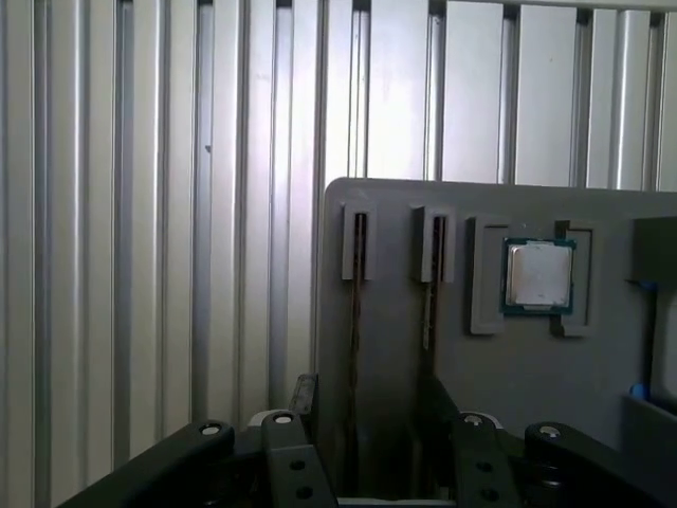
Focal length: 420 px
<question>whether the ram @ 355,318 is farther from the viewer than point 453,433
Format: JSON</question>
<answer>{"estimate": true}</answer>
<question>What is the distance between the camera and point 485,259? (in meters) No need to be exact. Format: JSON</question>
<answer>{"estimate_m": 0.20}</answer>
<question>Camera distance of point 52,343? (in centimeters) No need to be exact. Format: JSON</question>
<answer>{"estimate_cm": 21}</answer>
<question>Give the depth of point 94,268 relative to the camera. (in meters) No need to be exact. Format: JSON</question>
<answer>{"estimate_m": 0.21}</answer>
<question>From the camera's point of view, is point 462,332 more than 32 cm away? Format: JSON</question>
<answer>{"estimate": false}</answer>
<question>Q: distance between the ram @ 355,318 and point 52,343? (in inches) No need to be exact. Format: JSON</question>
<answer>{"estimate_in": 6}</answer>
